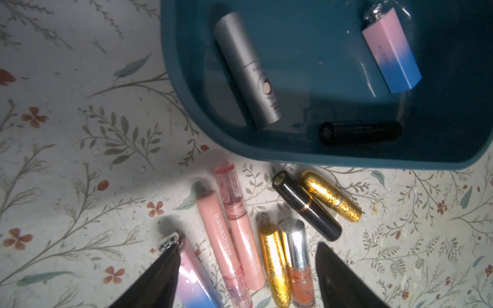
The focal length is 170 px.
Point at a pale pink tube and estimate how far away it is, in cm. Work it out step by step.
Position in the image: (208, 202)
Opposite edges: (214, 254), (234, 247)
Size in the image = sqrt((234 - 214)**2 + (254 - 247)**2) = 21 px
Physical size ~ 1.7 cm
Distance from the camera = focal length * physical size / size in the image = 170 * 1.7 / 21 = 13.8 cm
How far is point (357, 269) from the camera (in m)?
0.194
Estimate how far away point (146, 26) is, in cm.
12.3
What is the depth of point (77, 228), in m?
0.121
